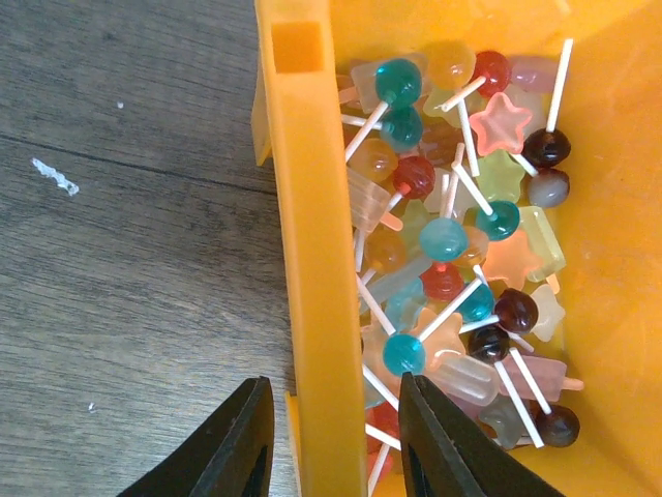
What is the depth value of pixel (309, 308)? Round it. Answer: From where the picture was taken, pixel (309, 308) is about 7 centimeters away.
distance from camera to pixel (373, 385)? Round it. Answer: From the lens, pixel (373, 385) is about 13 centimeters away.
I want to know how far pixel (546, 24) is from the camera. Round it. Answer: Measured from the camera, pixel (546, 24) is 12 centimeters away.
please estimate depth for pixel (169, 357)
Round it. Answer: Pixel (169, 357) lies at roughly 13 centimeters from the camera.
Please report the distance between the lens and pixel (609, 333). Round it. Answer: The z-distance from the camera to pixel (609, 333) is 13 centimeters.
Between pixel (609, 333) and pixel (309, 308), what's the distance? Round it. Answer: The actual distance between pixel (609, 333) and pixel (309, 308) is close to 11 centimeters.
